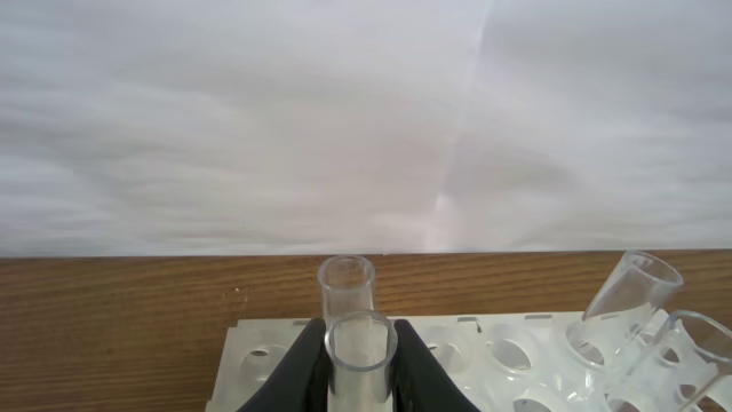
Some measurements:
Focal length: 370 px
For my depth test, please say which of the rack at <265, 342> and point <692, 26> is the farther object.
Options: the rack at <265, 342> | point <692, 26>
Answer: point <692, 26>
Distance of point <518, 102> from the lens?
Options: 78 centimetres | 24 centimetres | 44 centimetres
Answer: 24 centimetres
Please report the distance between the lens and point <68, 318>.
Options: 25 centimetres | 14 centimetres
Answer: 25 centimetres
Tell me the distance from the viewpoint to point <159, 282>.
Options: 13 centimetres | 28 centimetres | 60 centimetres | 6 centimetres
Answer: 28 centimetres
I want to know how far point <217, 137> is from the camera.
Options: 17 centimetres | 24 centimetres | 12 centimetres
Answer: 24 centimetres
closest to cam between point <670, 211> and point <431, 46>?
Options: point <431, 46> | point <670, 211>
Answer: point <431, 46>
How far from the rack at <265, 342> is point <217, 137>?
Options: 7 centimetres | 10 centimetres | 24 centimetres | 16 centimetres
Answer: 16 centimetres
